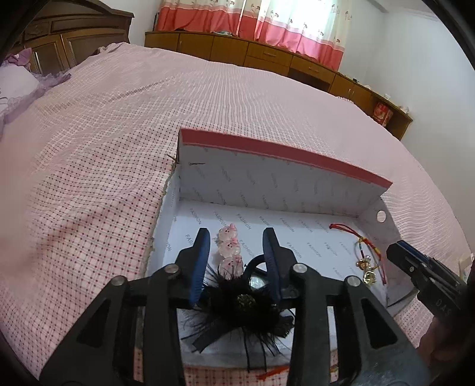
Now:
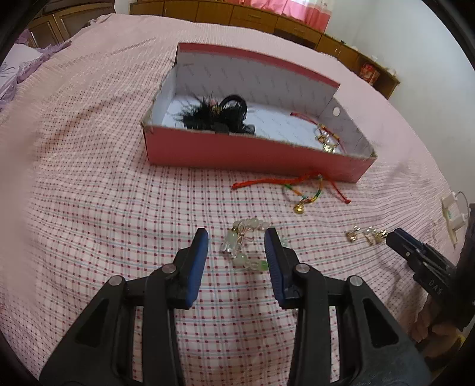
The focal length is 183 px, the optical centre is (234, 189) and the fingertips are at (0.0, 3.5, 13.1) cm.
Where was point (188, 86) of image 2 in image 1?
[197, 192]
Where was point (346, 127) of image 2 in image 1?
[391, 239]
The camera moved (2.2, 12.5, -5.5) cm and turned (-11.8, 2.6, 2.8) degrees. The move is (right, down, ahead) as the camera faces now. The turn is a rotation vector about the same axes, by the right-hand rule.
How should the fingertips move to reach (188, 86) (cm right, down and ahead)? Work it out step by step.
Match in image 1: (197, 192)
Lens distortion: too large to triangulate
Depth ≈ 24.5 cm
Right of the camera ≈ -7.2 cm
Down from the camera ≈ -16.0 cm
From the fingertips = (right, down, depth) − fingertips = (-7.2, -16.0, 24.5) − (0.0, 3.5, 13.1) = (-7.2, -19.5, 11.4) cm
Would closing now pinch that exact spot? no
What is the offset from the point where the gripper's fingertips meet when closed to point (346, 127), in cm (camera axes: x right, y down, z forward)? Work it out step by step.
Match in image 1: (391, 239)
Lens distortion: too large to triangulate
Depth ≈ 25.0 cm
Right of the camera ≈ 18.6 cm
Down from the camera ≈ -10.4 cm
From the fingertips = (right, down, depth) − fingertips = (18.6, -10.4, 25.0) − (0.0, 3.5, 13.1) = (18.6, -13.9, 11.9) cm
Would closing now pinch that exact spot? no
